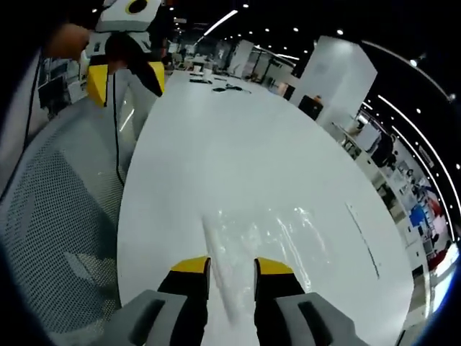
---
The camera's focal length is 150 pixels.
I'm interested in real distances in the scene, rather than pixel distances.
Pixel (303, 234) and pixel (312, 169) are 269 millimetres apart.
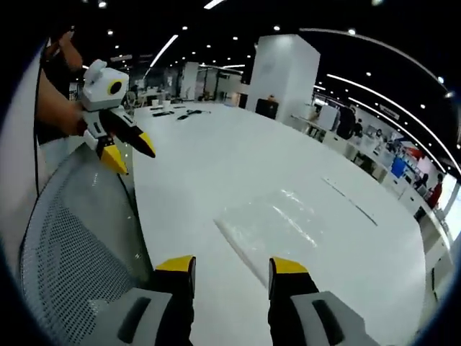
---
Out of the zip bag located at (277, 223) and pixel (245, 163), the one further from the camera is pixel (245, 163).
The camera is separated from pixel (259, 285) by 185 millimetres.
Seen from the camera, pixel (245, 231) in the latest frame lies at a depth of 266 millimetres.
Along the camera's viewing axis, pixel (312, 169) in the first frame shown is 449 millimetres out.
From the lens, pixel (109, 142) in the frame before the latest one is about 211 millimetres away.
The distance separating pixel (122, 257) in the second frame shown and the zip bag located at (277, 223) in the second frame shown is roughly 287 millimetres.
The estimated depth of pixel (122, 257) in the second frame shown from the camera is 162 millimetres.
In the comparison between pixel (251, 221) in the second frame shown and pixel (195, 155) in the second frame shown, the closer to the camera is pixel (251, 221) in the second frame shown.
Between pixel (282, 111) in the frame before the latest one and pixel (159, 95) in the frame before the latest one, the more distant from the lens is pixel (282, 111) in the frame before the latest one.
